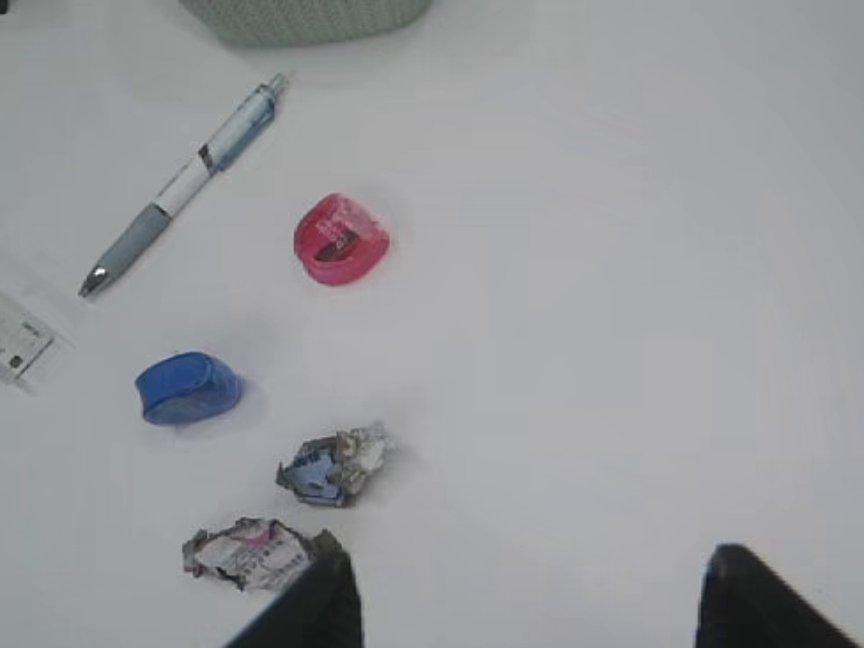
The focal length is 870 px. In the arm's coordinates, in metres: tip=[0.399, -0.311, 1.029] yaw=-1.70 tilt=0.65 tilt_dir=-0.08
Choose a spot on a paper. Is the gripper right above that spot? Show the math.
Paper: at (246, 553)
Spot straight below the gripper: (538, 581)
Offset right in the image ≈ -0.119 m
Offset up in the image ≈ 0.013 m
Image right, in the arm's axes = (cos(yaw), sin(yaw)) = (cos(-1.70), sin(-1.70)) = (-0.129, -0.992)
Image up, in the arm's axes = (-sin(yaw), cos(yaw)) = (0.992, -0.129)
Move = offset right × image right + offset up × image up = -0.119 × (-0.129, -0.992) + 0.013 × (0.992, -0.129) = (0.028, 0.116) m
Target = tip + move = (0.399, -0.311) + (0.028, 0.116) = (0.427, -0.195) m
Length of the move = √(0.028² + 0.116²) = 0.119 m
Lined up (within 0.02 m)? 0.119 ≥ 0.02, so no
